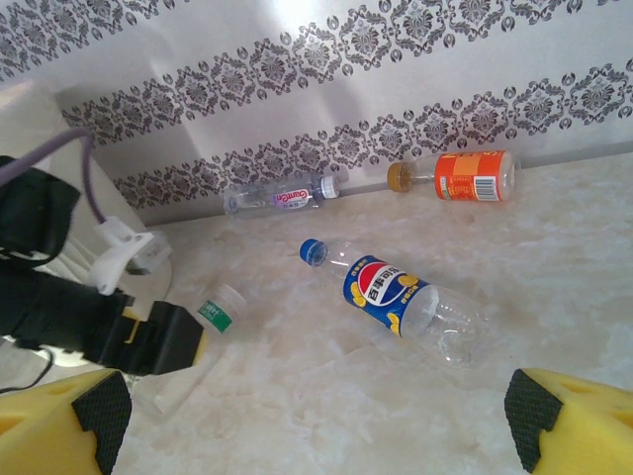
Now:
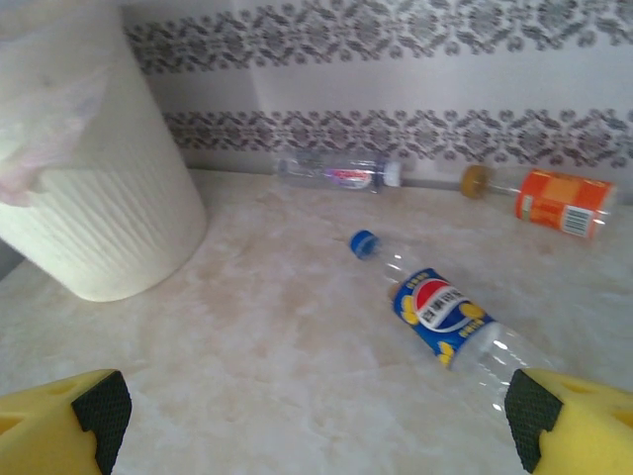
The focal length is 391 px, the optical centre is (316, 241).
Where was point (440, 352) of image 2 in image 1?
[390, 323]
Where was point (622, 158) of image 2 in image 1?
[512, 130]
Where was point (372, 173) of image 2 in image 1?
[310, 190]
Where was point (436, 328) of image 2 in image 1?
[381, 302]
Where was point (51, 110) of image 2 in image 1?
hidden
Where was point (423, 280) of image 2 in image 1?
[364, 266]
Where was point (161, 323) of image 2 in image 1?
hidden
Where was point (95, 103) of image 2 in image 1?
hidden
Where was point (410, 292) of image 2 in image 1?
[356, 279]
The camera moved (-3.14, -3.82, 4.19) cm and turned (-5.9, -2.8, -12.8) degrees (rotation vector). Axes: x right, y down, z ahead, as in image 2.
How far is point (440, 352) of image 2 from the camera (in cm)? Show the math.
Match in image 1: (390, 323)
Lens distortion: small
Corrected for the turn = (390, 323) rotated by (5.9, 2.8, 12.8) degrees = (393, 299)
Disparity in y = 299 - 352 = -53 px
Pixels from centre = 299 - 241 = 58 px
Depth = (focal length * move down - pixels from centre * move ahead) / disparity = (391 * (-3.82) - 58 * 4.19) / (-53) = (-1493.62 - 243.02) / (-53) = -1736.64 / (-53) = 32.8 cm
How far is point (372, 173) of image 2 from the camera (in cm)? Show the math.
Match in image 1: (310, 190)
Lens distortion: small
Corrected for the turn = (310, 190) rotated by (5.9, 2.8, 12.8) degrees = (345, 151)
Disparity in x = 345 - 372 = -27 px
Pixels from centre = 345 - 316 = 29 px
Depth = (focal length * move right - pixels from centre * move ahead) / disparity = (391 * (-3.14) - 29 * 4.19) / (-27) = (-1227.74 - 121.51) / (-27) = -1349.25 / (-27) = 50.0 cm
